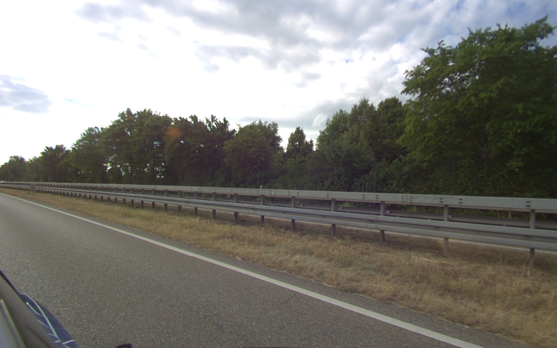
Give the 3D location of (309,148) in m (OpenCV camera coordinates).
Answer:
(4.60, -3.11, 37.83)

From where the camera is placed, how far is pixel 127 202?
19579mm

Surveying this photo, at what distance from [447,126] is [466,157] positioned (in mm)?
2150

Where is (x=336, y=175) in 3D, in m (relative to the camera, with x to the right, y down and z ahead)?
(4.88, 0.19, 22.54)

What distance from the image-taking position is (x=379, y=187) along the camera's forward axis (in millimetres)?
20370

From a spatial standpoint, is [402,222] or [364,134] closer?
[402,222]

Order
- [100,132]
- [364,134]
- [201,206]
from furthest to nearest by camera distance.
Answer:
[100,132]
[364,134]
[201,206]

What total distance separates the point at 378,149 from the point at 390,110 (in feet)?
32.1

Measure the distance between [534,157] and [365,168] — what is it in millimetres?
9342

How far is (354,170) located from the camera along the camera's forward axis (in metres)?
22.9

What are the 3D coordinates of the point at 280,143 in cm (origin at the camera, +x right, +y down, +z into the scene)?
(106, -526, 5218)

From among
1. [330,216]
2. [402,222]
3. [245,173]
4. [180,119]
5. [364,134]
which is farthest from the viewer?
[180,119]

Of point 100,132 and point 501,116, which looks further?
point 100,132

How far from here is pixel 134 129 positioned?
142 ft

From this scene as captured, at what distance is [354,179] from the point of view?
21542 mm

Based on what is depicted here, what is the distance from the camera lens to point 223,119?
3331 centimetres

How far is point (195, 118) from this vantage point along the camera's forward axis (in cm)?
3582

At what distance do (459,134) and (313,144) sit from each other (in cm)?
2259

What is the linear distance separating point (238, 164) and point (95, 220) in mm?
19157

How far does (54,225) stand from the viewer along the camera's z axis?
9.45 m

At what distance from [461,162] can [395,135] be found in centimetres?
1723

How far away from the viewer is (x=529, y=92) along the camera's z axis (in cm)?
1313
